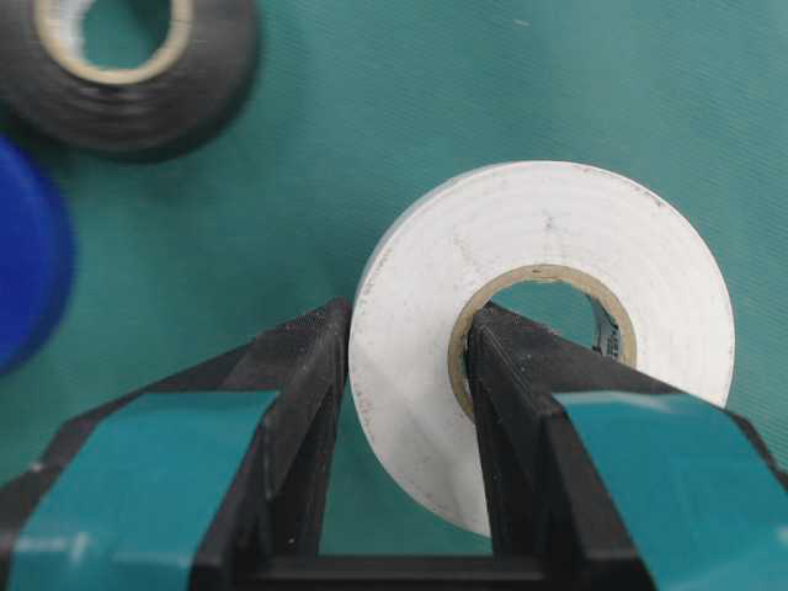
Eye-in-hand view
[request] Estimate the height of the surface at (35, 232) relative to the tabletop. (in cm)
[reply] 2
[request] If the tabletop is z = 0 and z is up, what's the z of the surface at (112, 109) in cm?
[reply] 2
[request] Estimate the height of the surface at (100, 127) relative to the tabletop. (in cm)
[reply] 2
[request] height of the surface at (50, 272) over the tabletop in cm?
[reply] 2
